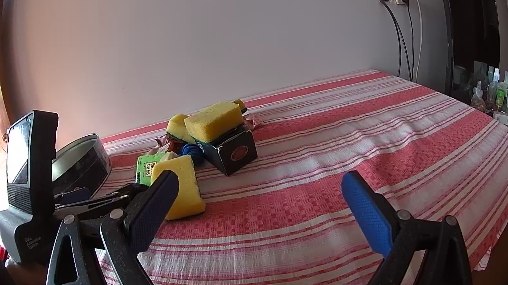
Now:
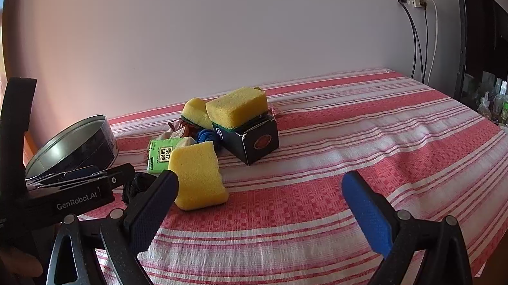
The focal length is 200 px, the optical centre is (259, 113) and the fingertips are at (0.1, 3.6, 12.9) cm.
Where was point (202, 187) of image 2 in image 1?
[180, 198]
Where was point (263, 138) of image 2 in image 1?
[240, 149]
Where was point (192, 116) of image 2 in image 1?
[176, 132]
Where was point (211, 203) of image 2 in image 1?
[190, 213]
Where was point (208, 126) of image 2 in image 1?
[191, 140]
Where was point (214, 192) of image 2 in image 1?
[192, 203]
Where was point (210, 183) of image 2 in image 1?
[189, 195]
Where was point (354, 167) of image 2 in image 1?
[331, 172]
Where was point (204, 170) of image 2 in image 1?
[183, 182]
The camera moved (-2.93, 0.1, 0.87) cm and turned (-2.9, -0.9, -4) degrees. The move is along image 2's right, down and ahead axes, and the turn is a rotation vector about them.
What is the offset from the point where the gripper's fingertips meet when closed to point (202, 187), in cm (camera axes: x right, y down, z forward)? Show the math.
In image 1: (180, 198)
Lens distortion: too large to triangulate
Depth ≈ 18.0 cm
Right of the camera ≈ -5.6 cm
Down from the camera ≈ 7.3 cm
Offset = (right, down, depth) − fingertips = (-5.6, 7.3, 18.0) − (0.1, 3.6, 12.9) = (-5.7, 3.7, 5.1) cm
Between the fingers? no
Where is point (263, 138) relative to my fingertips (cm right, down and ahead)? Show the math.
In image 1: (240, 149)
Lens distortion: small
Corrected for the turn = (240, 149) rotated by (2.9, 0.9, 4) degrees = (241, 137)
Parallax in x = 241 − 263 = -22 px
Pixels from centre = 241 − 259 = -18 px
Depth = (focal length × move right − pixels from centre × move ahead) ÷ parallax = (200 × (-2.93) − (-18) × 0.87) ÷ (-22) = (-586 − (-15.66)) ÷ (-22) = -570.34 ÷ (-22) = 25.9 cm
Right of the camera = (x − centre x) × depth ÷ focal length = (263 − 259) × 25.9 ÷ 200 = 0.5 cm
Down from the camera = (y − centre y) × depth ÷ focal length = (138 − 113) × 25.9 ÷ 200 = 3.2 cm
Offset = (right, down, depth) − fingertips = (0.5, 3.2, 25.9) − (0.1, 3.6, 12.9) = (0.4, -0.4, 13.0) cm
Between the fingers? no
